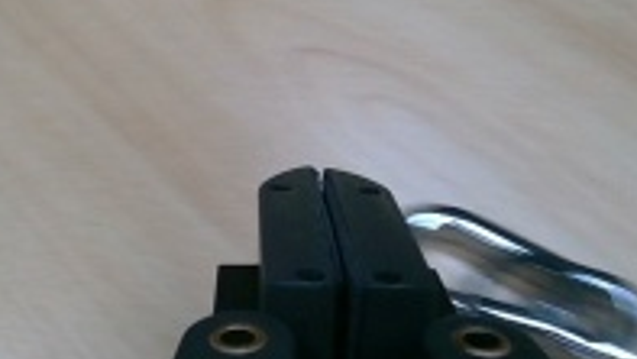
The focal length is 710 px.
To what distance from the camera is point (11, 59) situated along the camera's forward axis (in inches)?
6.86

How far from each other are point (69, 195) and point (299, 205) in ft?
0.25

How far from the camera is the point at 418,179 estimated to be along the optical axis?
0.494 feet

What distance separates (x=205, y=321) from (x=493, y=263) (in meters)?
0.08

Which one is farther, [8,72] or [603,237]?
[8,72]

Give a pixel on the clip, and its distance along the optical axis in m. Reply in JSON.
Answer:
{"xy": [548, 282], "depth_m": 0.134}

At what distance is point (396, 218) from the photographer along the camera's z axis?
0.09 m

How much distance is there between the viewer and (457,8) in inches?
7.04

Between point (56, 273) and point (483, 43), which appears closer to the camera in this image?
point (56, 273)

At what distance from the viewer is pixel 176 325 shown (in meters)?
0.13

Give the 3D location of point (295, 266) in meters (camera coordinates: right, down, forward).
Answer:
(-0.003, 0.010, 0.080)

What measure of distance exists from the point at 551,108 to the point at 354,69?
1.77 inches

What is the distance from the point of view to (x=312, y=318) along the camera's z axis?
77mm

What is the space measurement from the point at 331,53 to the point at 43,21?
77 mm

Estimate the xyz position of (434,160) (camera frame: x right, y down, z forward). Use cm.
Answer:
(2.4, -0.4, 15.3)

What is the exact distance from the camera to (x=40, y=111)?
164 mm

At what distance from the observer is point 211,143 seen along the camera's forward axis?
0.16m
